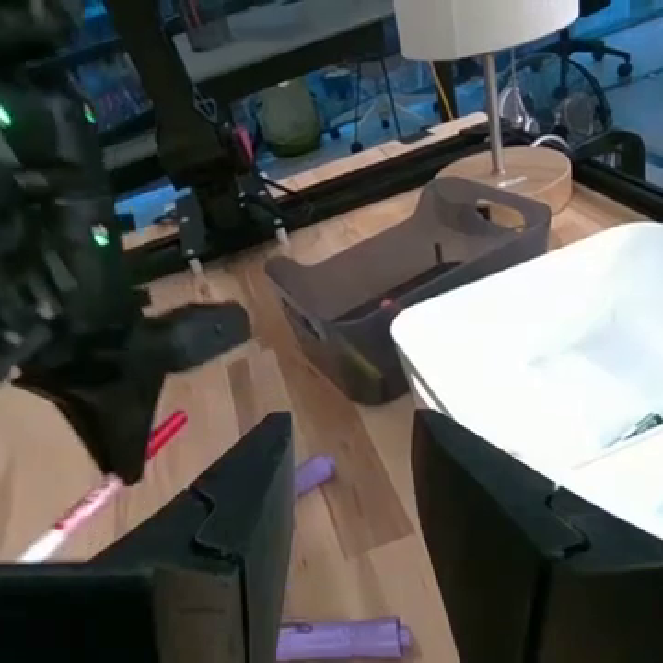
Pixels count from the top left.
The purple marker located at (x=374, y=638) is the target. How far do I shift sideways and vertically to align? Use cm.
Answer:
right 2.5 and down 18.8
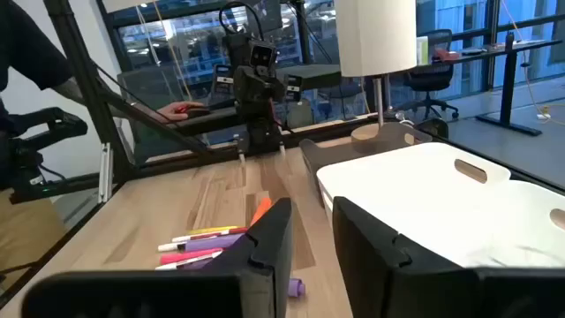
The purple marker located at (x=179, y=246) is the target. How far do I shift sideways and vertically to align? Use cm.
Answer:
left 16.9 and down 21.0
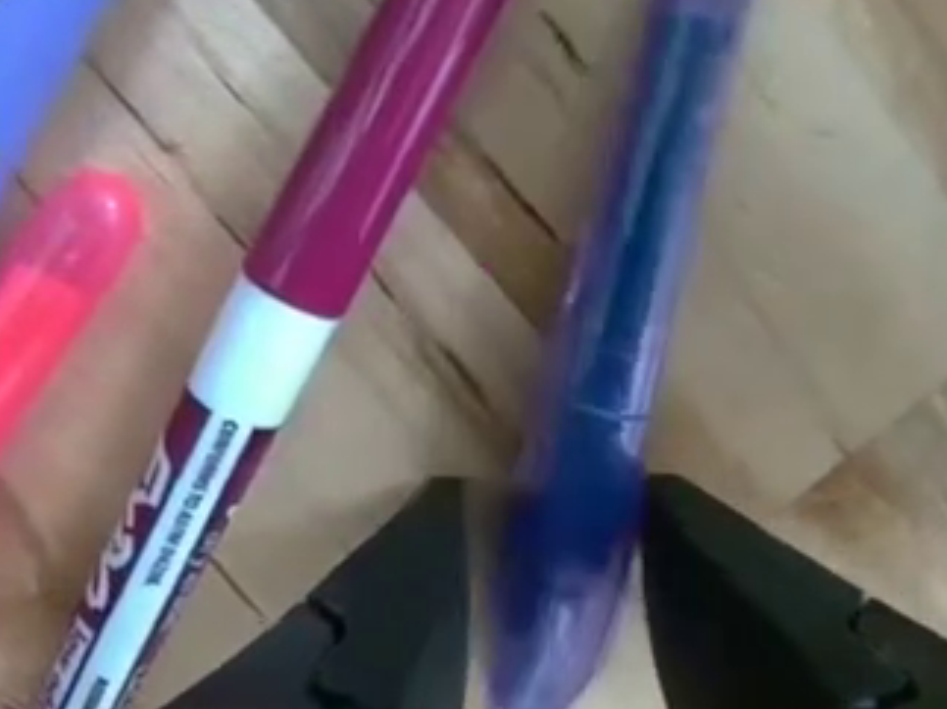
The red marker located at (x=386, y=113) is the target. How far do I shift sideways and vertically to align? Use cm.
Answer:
left 1.9 and up 4.5
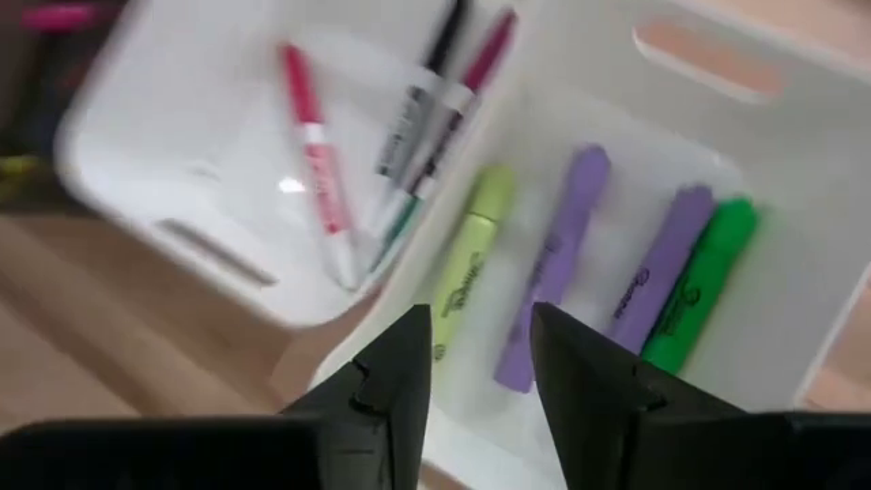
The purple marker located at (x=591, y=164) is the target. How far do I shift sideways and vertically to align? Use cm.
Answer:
right 5.8 and up 2.0
